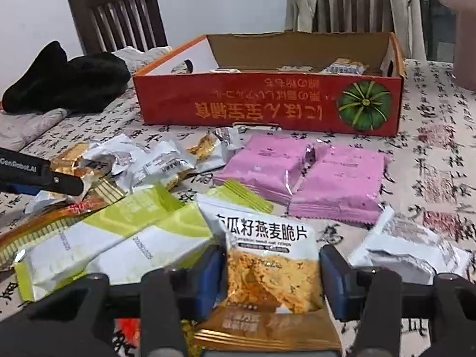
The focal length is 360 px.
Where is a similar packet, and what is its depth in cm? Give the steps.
Position in the image: (340, 188)
Opposite edges: (302, 179), (380, 187)
Size in the image = √((380 − 302)² + (187 − 179)²) = 78 px
Actual size ≈ 6.4 cm
Depth = focal length × actual size / size in the image = 360 × 6.4 / 78 = 29.5 cm
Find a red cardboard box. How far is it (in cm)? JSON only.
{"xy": [189, 86], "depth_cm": 40.3}
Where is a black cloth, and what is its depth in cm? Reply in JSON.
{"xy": [83, 84], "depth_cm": 55.6}
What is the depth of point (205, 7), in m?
1.647
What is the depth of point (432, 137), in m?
0.362
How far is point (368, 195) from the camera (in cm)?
26.4
